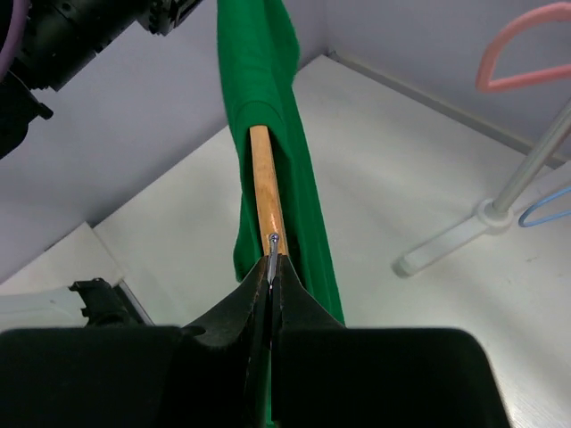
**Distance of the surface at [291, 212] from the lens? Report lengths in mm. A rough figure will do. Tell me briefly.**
About 205 millimeters.

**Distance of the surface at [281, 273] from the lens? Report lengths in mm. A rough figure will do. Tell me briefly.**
About 121 millimeters.

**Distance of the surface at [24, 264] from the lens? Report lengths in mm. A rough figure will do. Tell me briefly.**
About 710 millimeters.

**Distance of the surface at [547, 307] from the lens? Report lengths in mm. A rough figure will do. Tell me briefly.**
About 518 millimeters.

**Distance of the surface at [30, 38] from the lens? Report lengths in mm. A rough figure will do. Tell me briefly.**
About 260 millimeters.

